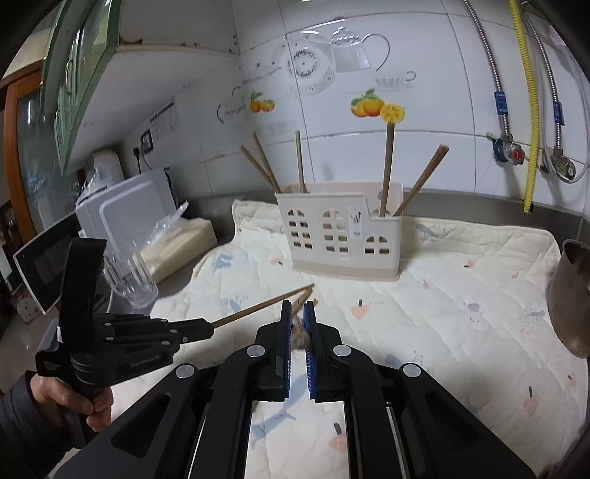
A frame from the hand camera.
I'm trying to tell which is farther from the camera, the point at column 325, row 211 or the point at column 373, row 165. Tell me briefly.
The point at column 373, row 165 is deeper.
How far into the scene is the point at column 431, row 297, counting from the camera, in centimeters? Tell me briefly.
Looks like 27.9 centimeters.
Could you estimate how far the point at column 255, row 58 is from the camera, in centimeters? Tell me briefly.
Roughly 35.9 centimeters from the viewpoint.
